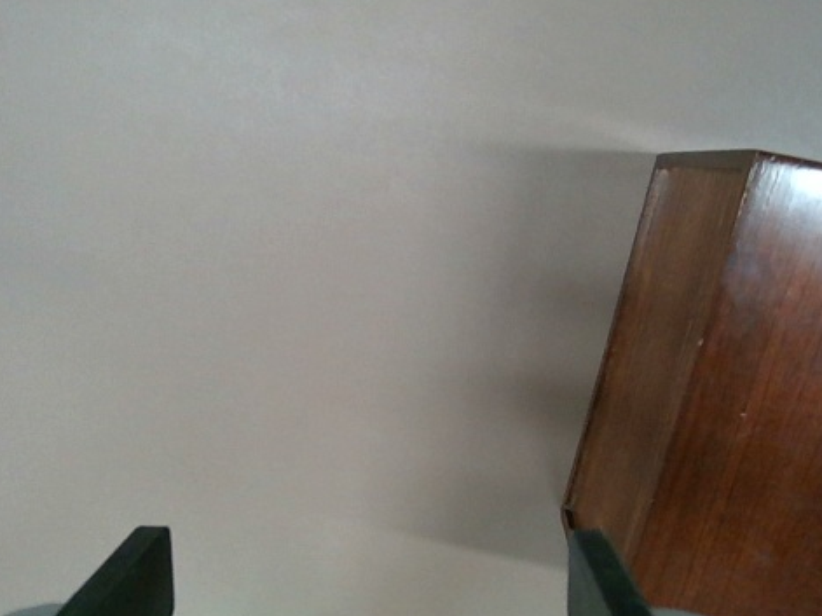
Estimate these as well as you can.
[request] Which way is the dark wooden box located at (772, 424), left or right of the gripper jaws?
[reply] Right.
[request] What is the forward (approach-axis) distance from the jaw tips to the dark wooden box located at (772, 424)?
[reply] 23.9 centimeters.
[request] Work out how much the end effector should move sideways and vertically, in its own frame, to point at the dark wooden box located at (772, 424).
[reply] Right 22.6 centimeters, then down 2.8 centimeters.
